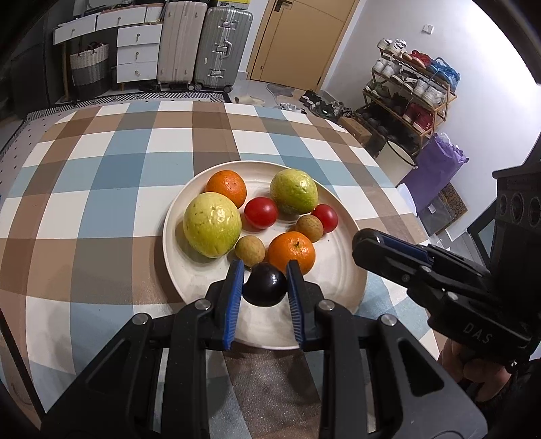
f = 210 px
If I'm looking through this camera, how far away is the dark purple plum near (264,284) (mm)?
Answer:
109 mm.
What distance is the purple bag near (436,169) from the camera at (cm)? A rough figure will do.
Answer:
93 cm.
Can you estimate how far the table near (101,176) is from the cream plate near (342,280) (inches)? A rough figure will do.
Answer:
12 in.
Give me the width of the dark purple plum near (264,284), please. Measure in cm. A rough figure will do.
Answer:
2 cm.
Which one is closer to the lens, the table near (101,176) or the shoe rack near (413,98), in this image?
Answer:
The table.
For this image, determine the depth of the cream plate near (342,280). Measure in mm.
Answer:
191 mm.
